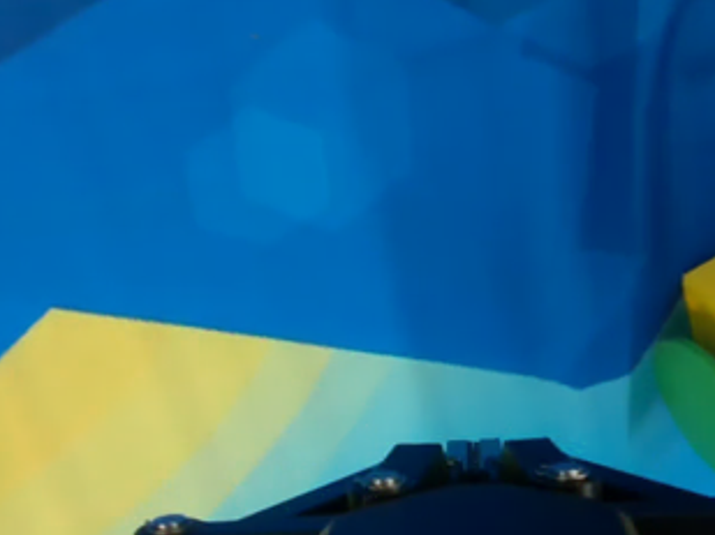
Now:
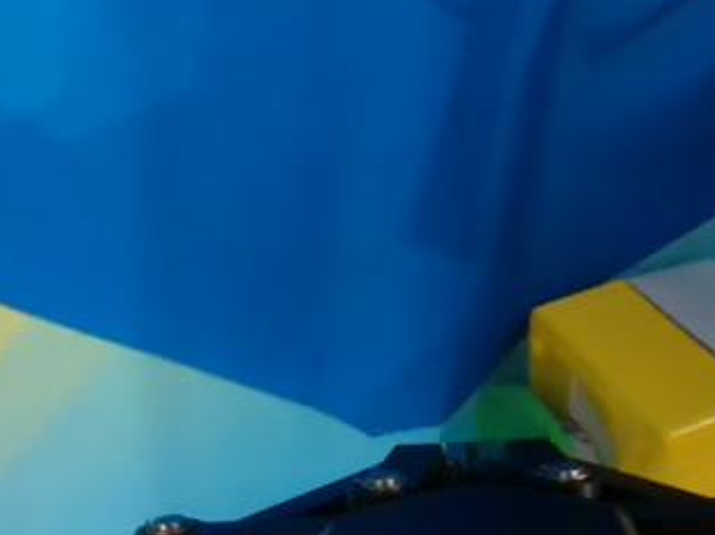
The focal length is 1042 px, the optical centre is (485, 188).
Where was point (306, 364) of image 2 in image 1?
[522, 347]
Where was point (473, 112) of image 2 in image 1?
[611, 142]
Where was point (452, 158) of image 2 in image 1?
[602, 179]
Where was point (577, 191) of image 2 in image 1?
[702, 181]
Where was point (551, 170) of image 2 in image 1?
[679, 170]
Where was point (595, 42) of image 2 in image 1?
[696, 69]
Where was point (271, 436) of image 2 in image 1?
[506, 402]
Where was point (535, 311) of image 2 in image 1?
[685, 277]
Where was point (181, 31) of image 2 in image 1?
[399, 138]
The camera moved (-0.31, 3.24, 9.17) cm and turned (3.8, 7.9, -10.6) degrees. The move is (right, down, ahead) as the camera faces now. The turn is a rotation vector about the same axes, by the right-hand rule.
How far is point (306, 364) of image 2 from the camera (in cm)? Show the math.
In image 1: (522, 347)
Lens distortion: small
Corrected for the turn = (522, 347) rotated by (-3.8, -7.9, 10.6) degrees = (341, 410)
Shift in y = 410 - 364 = 46 px
Pixels from centre = 410 - 188 = 222 px
Depth = (focal length × move down - pixels from centre × move ahead) / shift = (1042 × 3.24 - 222 × 9.17) / 46 = (3376.08 - 2035.74) / 46 = 1340.34 / 46 = 29.1 cm
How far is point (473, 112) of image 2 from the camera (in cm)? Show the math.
In image 1: (611, 142)
Lens distortion: small
Corrected for the turn = (611, 142) rotated by (-3.8, -7.9, 10.6) degrees = (467, 222)
Shift in y = 222 - 112 = 110 px
Pixels from centre = 222 - 188 = 34 px
Depth = (focal length × move down - pixels from centre × move ahead) / shift = (1042 × 3.24 - 34 × 9.17) / 110 = (3376.08 - 311.78) / 110 = 3064.3 / 110 = 27.9 cm
